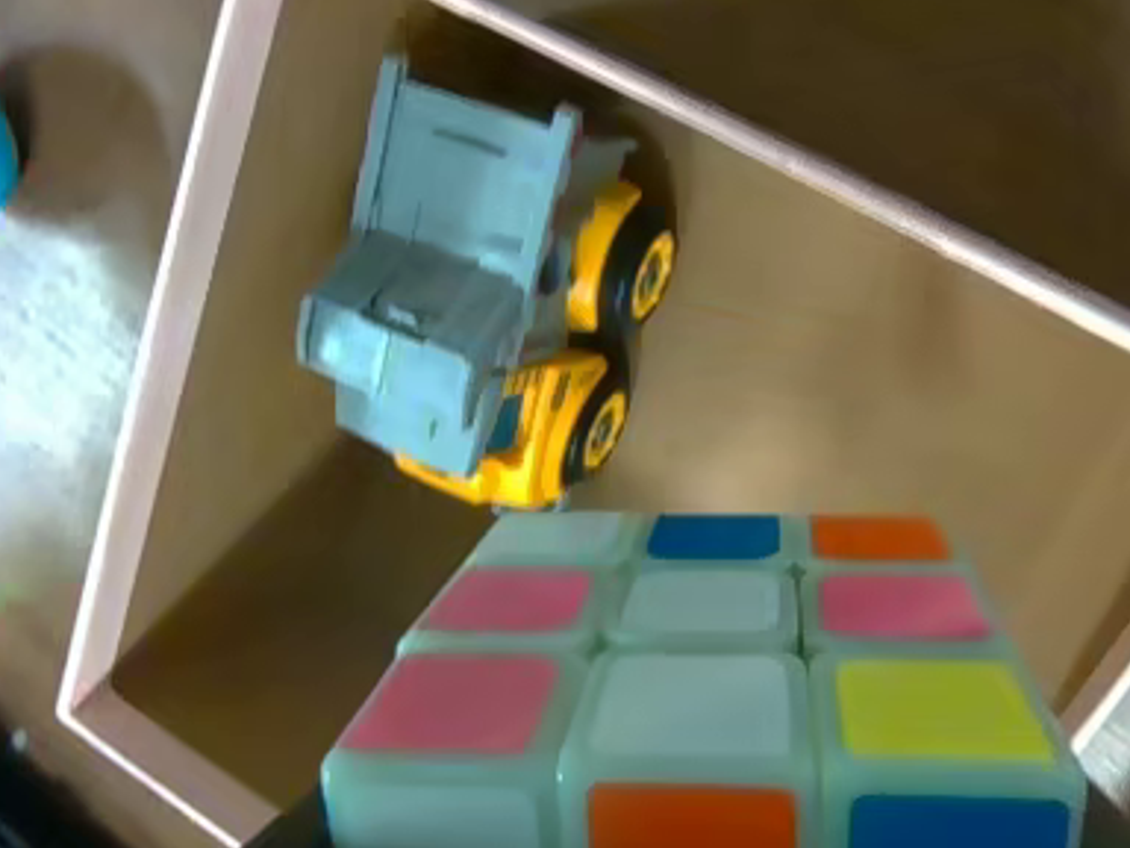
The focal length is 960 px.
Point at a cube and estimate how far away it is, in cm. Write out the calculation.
Pixel: (654, 802)
Edge pixels: (563, 814), (816, 814)
Size in the image = 816 - 563 = 253 px
Physical size: about 1.9 cm
Depth = focal length * physical size / size in the image = 960 * 1.9 / 253 = 7.2 cm
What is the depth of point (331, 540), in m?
0.29
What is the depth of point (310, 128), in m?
0.20
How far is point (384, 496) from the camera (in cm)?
29.4
